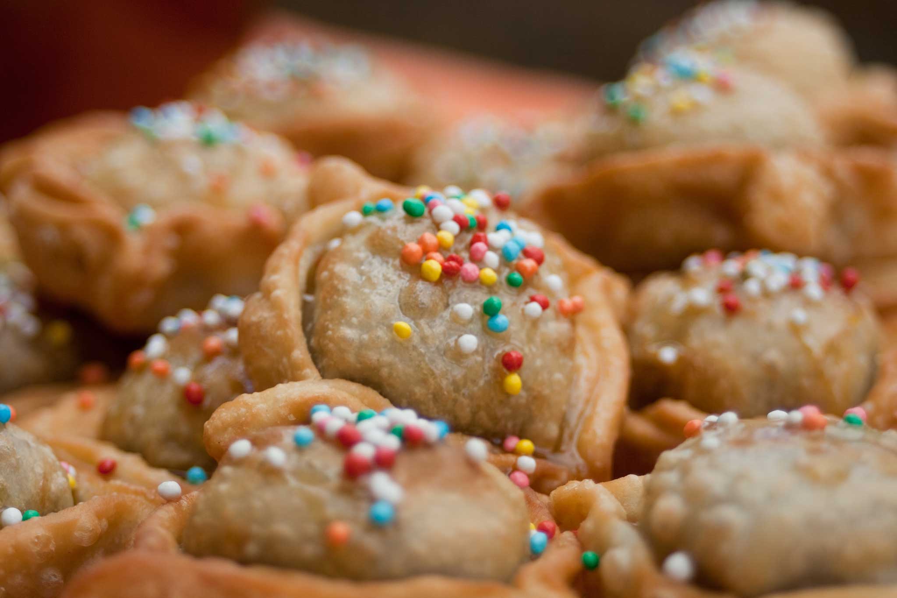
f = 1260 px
From the viewpoint of this photo, the glazed pastry top at x=361, y=502 is 12.2 centimeters away.
The depth of the pastry with sprinkles at x=446, y=316 is 14.4 centimeters.
The distance from the camera to point x=421, y=472 comes out to 12.5 centimeters.
The camera depth at point x=191, y=334 is 16.1 centimeters.
Measured from the camera, point x=146, y=228 is 17.6 centimeters away.
Straight-line distance, point x=354, y=266 to the pastry with sprinkles at x=446, y=316: 1.2 centimeters.
Point x=191, y=334 and the glazed pastry top at x=361, y=502 are 4.9 centimeters apart.
